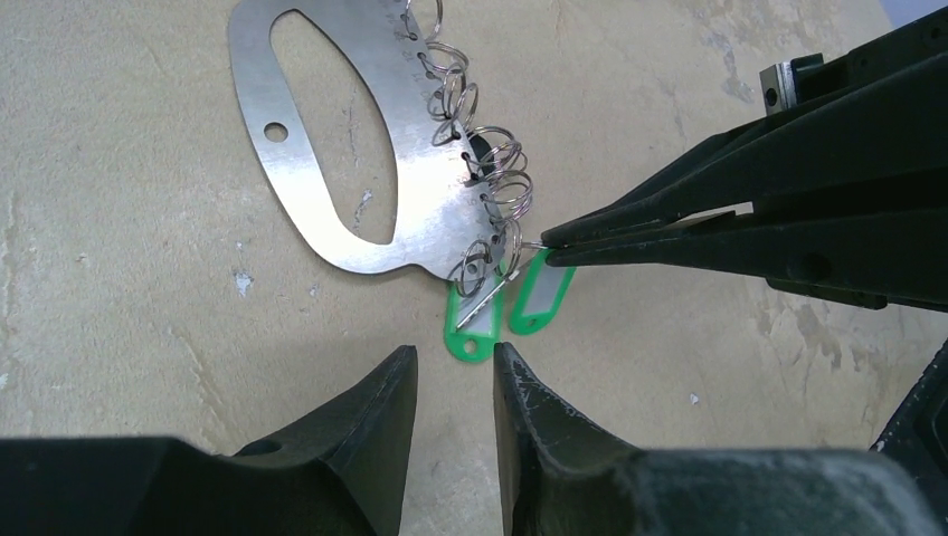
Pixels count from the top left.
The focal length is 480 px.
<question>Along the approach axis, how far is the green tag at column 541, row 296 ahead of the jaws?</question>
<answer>0.039 meters</answer>
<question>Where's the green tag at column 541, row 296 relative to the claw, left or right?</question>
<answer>right</answer>
